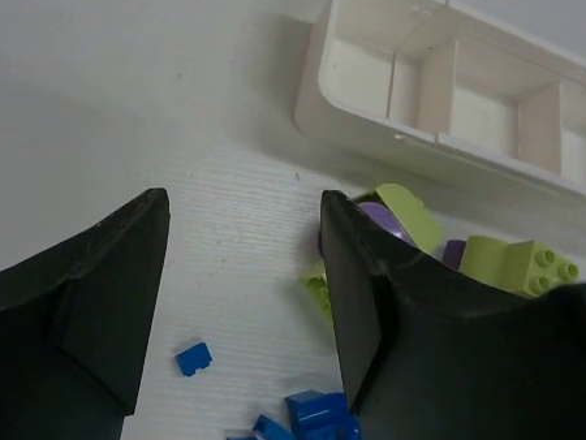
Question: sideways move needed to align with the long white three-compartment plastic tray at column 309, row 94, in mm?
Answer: Roughly 27mm right for the long white three-compartment plastic tray at column 309, row 94.

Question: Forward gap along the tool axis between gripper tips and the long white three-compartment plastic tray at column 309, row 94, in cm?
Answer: 11.6cm ahead.

